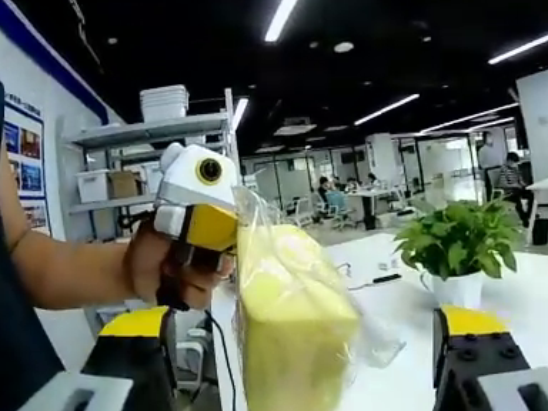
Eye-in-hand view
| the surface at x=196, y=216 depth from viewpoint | 0.18 m |
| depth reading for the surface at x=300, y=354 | 0.07 m |
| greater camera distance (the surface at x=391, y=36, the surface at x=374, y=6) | The surface at x=391, y=36 |
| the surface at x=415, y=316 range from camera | 0.75 m |
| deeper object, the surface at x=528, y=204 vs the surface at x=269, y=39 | The surface at x=528, y=204 |
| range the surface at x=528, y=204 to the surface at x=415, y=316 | 4.22 m |
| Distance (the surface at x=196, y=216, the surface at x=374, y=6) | 3.07 m |
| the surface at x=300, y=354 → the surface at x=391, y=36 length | 3.74 m |
